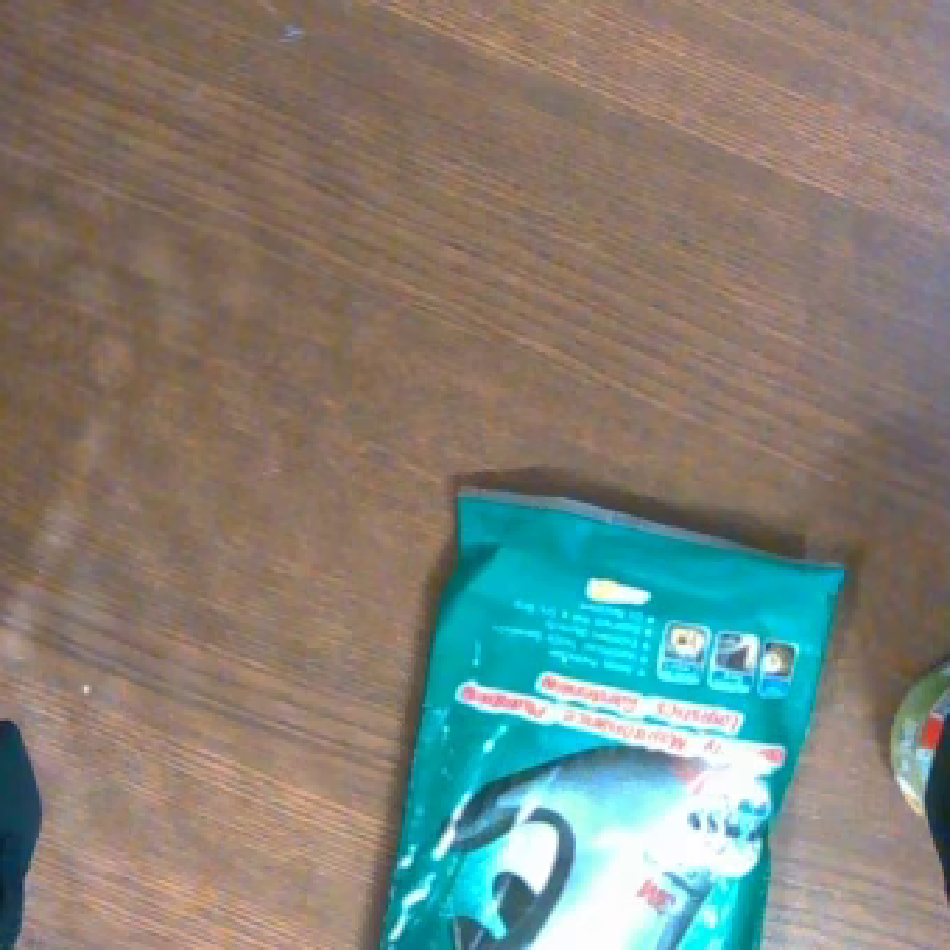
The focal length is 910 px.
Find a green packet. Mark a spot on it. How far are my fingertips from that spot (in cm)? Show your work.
Where the fingertips would meet: at (480, 769), depth ≈ 9.5 cm
Green packet: at (632, 632), depth ≈ 31.1 cm
Ahead = object depth - fingertip depth = 31.1 - 9.5 = 21.6 cm
Right of the fingertips ≈ 5.0 cm
Down from the fingertips ≈ 2.9 cm
Distance = sqrt(ahead^2 + right^2 + down^2) = sqrt(21.6^2 + 5.0^2 + 2.9^2) = 22.4 cm
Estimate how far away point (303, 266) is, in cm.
34.2
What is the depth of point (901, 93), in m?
0.360
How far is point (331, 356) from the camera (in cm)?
34.0
